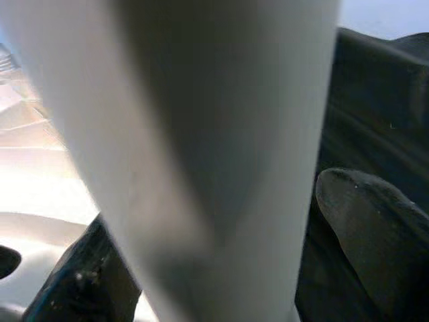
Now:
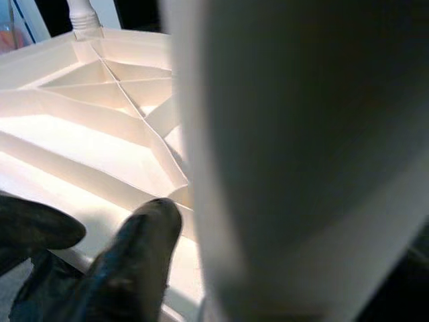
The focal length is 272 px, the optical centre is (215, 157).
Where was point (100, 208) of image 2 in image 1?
[41, 253]
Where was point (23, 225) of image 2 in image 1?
out of view
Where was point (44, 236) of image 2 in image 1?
out of view
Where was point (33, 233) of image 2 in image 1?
out of view
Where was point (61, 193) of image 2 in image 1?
out of view
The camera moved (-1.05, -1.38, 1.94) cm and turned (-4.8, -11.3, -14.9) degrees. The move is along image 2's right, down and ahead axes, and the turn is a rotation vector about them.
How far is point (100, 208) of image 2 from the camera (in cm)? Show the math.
Same point in image 1: (41, 253)
Lens distortion: small
With the camera's turn undone = (41, 253) rotated by (4.8, 11.3, 14.9) degrees = (98, 185)
Disparity in y = 185 - 208 = -23 px
Pixels from centre = 185 - 157 = 28 px
Depth = (focal length * move down - pixels from centre * move ahead) / disparity = (272 * (-1.38) - 28 * 1.94) / (-23) = (-375.36 - 54.32) / (-23) = -429.68 / (-23) = 18.7 cm
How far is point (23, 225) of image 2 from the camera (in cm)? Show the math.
Same point in image 1: out of view, so can't triangulate
Estimated depth ≈ 12.8 cm
